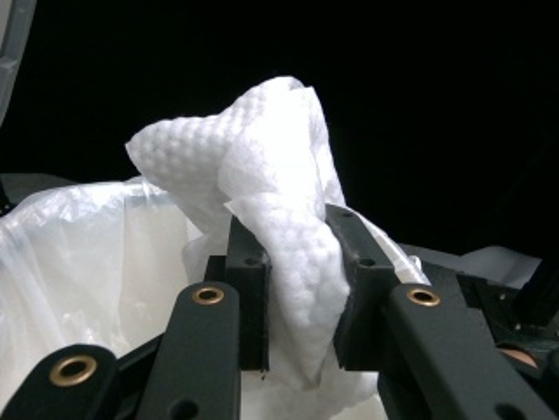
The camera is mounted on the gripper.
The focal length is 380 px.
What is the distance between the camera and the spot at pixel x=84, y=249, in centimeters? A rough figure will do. About 20 cm
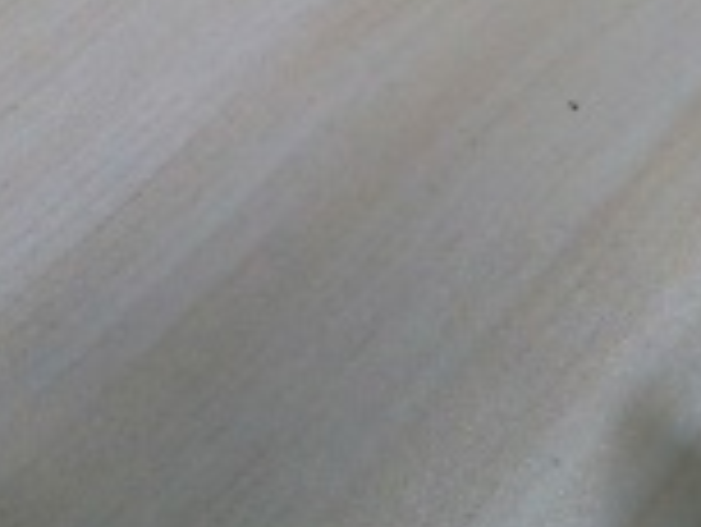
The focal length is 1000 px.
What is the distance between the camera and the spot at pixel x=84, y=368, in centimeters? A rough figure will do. About 10 cm
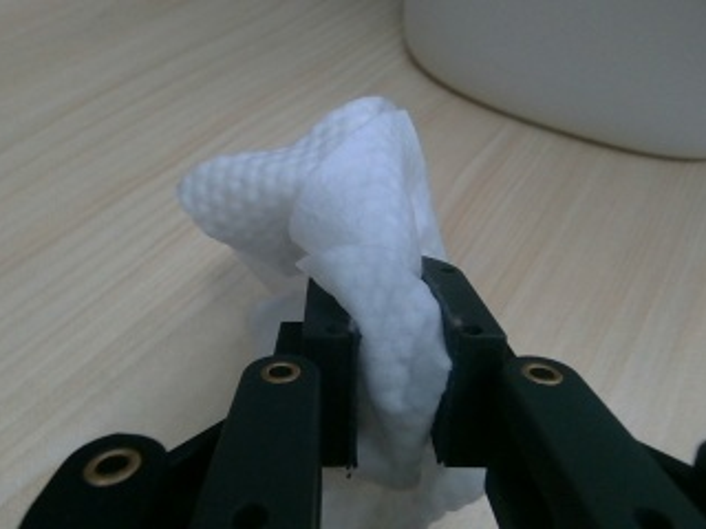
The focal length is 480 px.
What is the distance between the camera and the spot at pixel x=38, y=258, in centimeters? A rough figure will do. About 15 cm
